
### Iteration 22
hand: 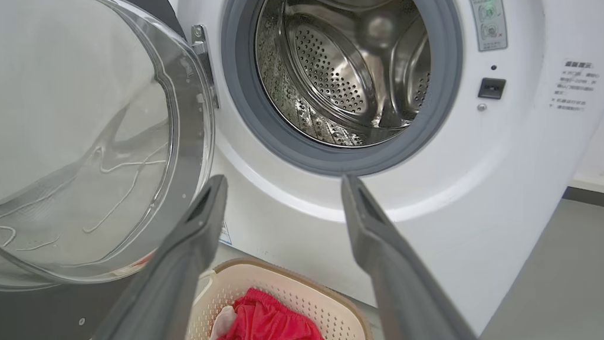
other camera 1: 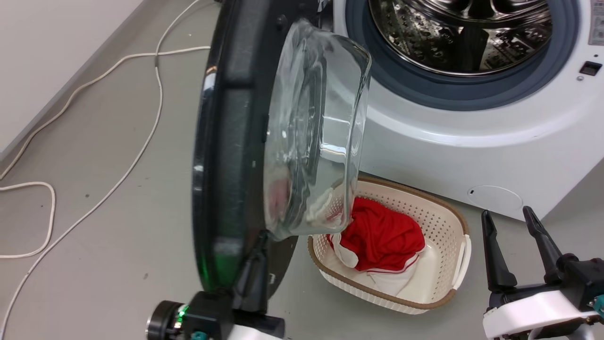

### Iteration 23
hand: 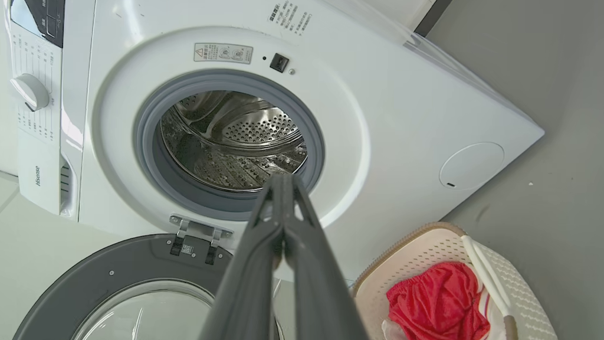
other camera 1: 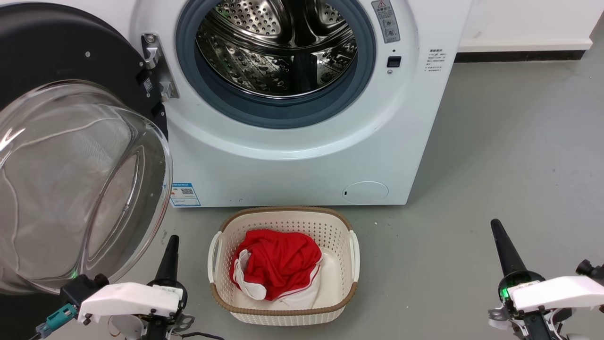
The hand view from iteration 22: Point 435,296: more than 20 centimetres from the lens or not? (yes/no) no
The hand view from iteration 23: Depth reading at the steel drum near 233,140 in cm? 95.2 centimetres
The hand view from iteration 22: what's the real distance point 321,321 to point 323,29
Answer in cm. 66.9 centimetres
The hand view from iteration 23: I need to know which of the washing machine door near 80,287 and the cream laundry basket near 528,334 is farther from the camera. the washing machine door
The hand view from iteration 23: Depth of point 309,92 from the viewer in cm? 45.6 centimetres
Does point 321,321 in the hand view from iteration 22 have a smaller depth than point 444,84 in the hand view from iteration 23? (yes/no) no
